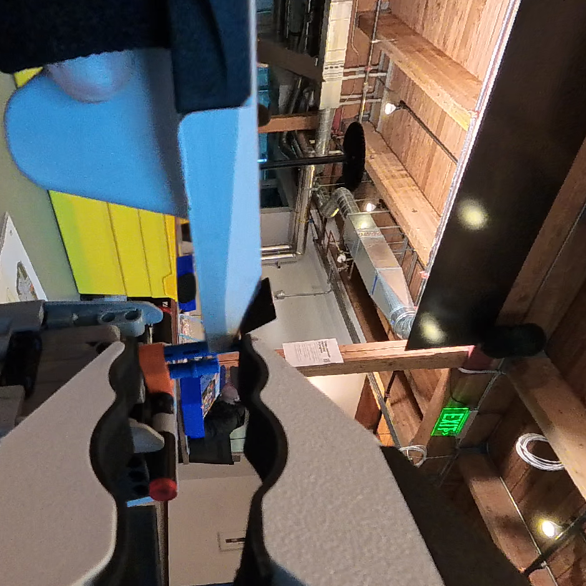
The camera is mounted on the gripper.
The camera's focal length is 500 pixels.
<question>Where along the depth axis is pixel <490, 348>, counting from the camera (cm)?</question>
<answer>387.5 cm</answer>
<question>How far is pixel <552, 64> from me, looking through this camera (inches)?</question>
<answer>118.3 in</answer>
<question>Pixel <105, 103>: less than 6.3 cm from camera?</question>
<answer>Nope</answer>
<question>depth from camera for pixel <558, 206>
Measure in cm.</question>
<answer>354.5 cm</answer>
